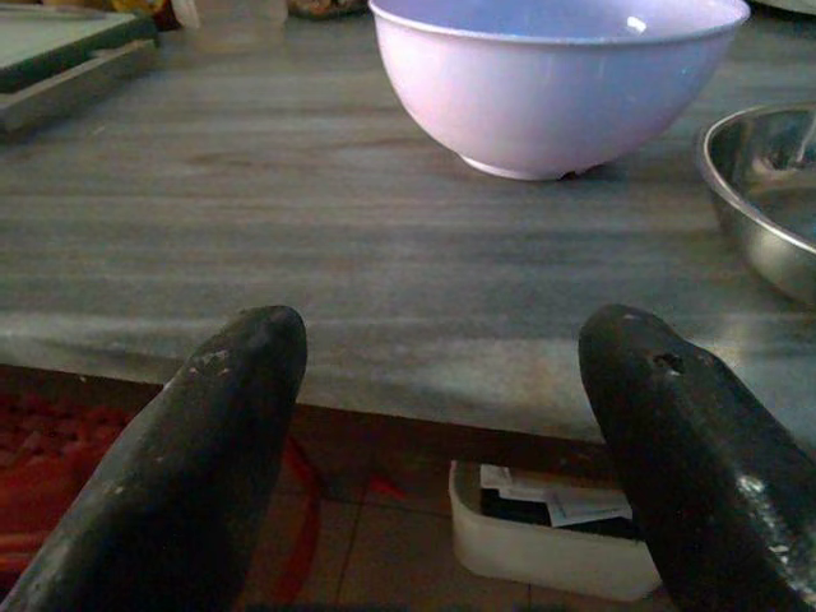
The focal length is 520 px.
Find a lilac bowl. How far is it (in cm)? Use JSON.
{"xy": [548, 77], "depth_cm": 15.9}
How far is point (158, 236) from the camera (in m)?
0.187
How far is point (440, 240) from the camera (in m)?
0.184
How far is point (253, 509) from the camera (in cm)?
7.1
